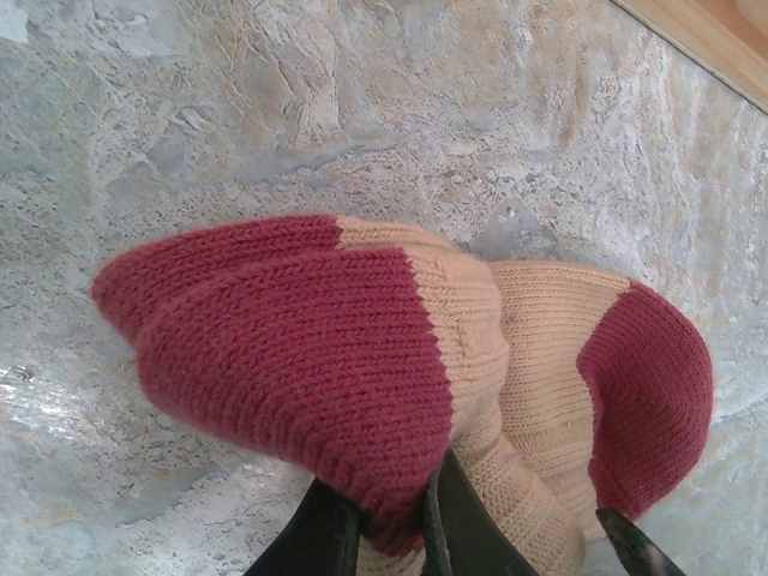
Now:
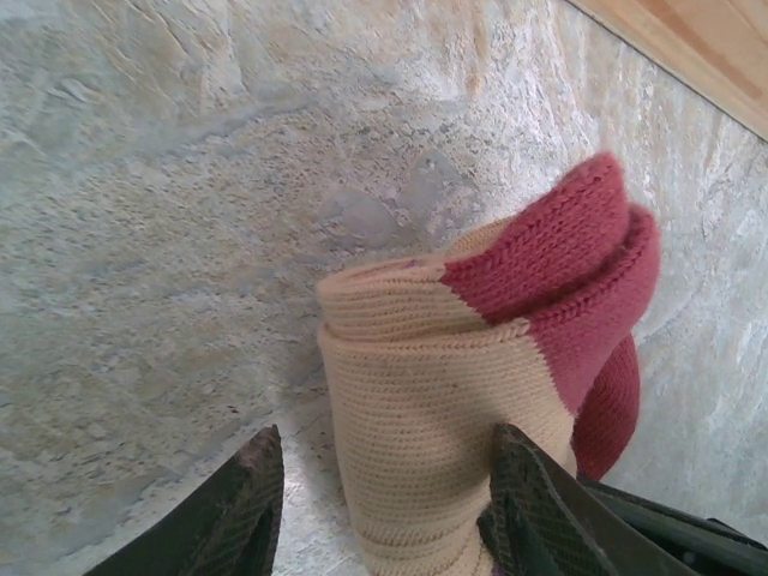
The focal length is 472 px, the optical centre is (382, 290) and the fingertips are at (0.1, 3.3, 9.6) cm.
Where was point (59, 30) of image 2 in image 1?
[187, 67]
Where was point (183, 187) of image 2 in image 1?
[270, 213]
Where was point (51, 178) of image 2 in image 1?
[160, 194]
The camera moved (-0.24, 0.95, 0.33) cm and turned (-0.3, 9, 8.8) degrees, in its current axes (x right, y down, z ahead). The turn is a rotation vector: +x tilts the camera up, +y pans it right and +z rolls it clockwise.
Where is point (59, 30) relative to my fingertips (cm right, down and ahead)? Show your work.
Same point in image 1: (187, 67)
Lens distortion: small
Corrected for the turn = (187, 67) rotated by (0.3, -9, -8.8) degrees = (57, 85)
Disparity in y = 85 - 30 = 55 px
Pixels from centre = 85 - 290 = -205 px
Depth = (focal length · move down - pixels from centre · move ahead) / disparity = (472 · 0.95 - (-205) · 0.33) / 55 = (448.4 - (-67.65)) / 55 = 516.05 / 55 = 9.4 cm
Right of the camera = (x - centre x) · depth / focal length = (59 - 382) · 9.4 / 472 = -6.4 cm
Down from the camera = (y - centre y) · depth / focal length = (30 - 290) · 9.4 / 472 = -5.2 cm
From the fingertips = (right, down, depth) - fingertips = (-6.4, -5.2, 9.4) - (0.1, 3.3, 9.6) = (-6.5, -8.5, -0.2) cm
If I closed now, would that point be between the fingertips? no
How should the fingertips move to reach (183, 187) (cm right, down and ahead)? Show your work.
Same point in image 1: (270, 213)
Lens distortion: small
Corrected for the turn = (270, 213) rotated by (0.3, -9, -8.8) degrees = (177, 231)
Disparity in y = 231 - 187 = 44 px
Pixels from centre = 231 - 290 = -59 px
Depth = (focal length · move down - pixels from centre · move ahead) / disparity = (472 · 0.95 - (-59) · 0.33) / 44 = (448.4 - (-19.47)) / 44 = 467.87 / 44 = 10.6 cm
Right of the camera = (x - centre x) · depth / focal length = (183 - 382) · 10.6 / 472 = -4.5 cm
Down from the camera = (y - centre y) · depth / focal length = (187 - 290) · 10.6 / 472 = -2.3 cm
From the fingertips = (right, down, depth) - fingertips = (-4.5, -2.3, 10.6) - (0.1, 3.3, 9.6) = (-4.6, -5.6, 1.0) cm
If I closed now, would that point be between the fingertips? no
